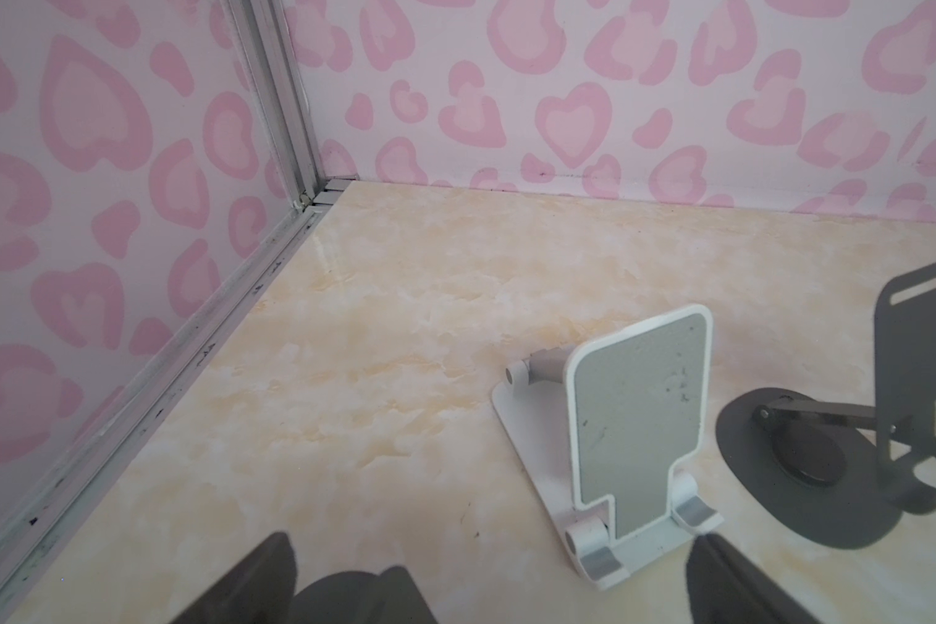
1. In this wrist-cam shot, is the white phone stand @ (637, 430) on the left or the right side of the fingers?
The white phone stand @ (637, 430) is positioned to the gripper's right.
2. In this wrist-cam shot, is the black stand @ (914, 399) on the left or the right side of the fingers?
The black stand @ (914, 399) is positioned to the gripper's right.
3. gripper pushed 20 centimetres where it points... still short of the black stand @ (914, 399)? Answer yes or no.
No.
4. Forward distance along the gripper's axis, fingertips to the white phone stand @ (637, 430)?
Projected onto the approach axis, the distance from the fingertips to the white phone stand @ (637, 430) comes to 6.3 centimetres.
